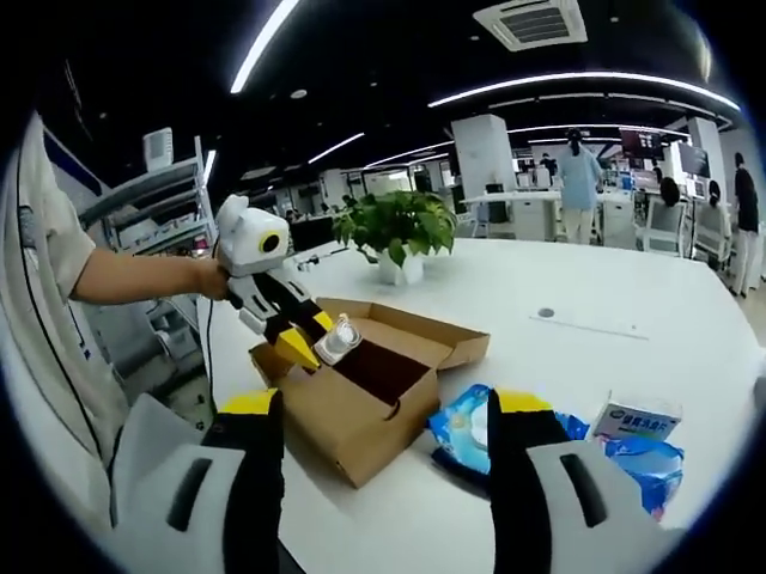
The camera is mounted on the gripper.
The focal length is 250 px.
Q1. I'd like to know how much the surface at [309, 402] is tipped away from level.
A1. 1°

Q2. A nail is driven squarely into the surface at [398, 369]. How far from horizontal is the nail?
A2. 11°

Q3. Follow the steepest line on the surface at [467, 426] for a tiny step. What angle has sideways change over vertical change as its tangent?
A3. 84°

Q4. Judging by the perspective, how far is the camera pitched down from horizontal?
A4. 21°

